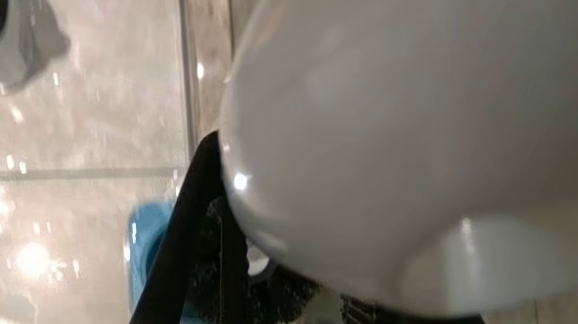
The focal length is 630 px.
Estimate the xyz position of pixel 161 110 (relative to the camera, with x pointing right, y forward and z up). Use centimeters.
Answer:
(-13.1, 63.6, 5.2)

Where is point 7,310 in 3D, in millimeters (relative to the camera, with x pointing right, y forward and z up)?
(-268, 571, -141)

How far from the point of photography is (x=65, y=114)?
0.613 meters

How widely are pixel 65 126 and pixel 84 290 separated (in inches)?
6.42

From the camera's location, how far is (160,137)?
0.632 m

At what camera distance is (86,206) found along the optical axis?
0.604m

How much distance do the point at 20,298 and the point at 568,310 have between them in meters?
0.579

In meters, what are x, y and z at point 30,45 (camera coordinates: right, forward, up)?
(-0.255, 0.603, 0.115)

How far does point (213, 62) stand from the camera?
0.616 m

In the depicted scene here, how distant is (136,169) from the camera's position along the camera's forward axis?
621mm

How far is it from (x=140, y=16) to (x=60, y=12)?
0.266 feet

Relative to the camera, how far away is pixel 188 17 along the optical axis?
628 millimetres

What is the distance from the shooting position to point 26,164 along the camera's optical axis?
596mm

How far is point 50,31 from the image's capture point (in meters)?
0.622

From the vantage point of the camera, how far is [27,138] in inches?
23.61
